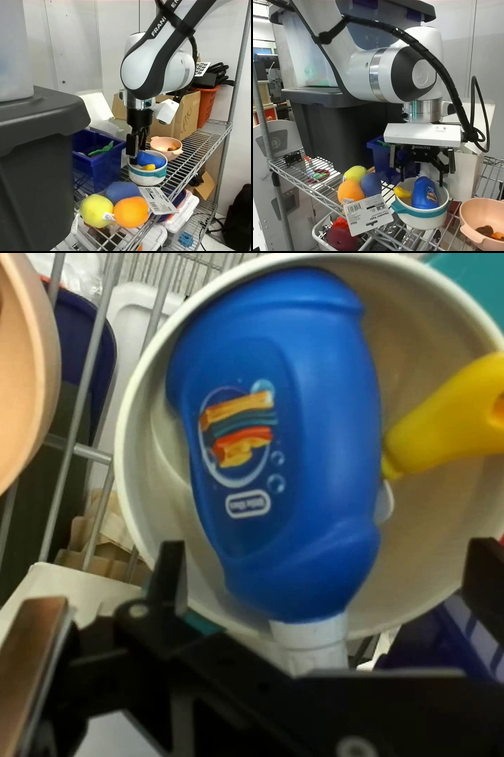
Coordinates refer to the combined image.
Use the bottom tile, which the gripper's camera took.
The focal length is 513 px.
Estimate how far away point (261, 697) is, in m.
0.081
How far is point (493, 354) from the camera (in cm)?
13.6
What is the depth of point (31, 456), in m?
0.173
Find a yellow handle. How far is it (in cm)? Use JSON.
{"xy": [474, 414], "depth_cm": 13.9}
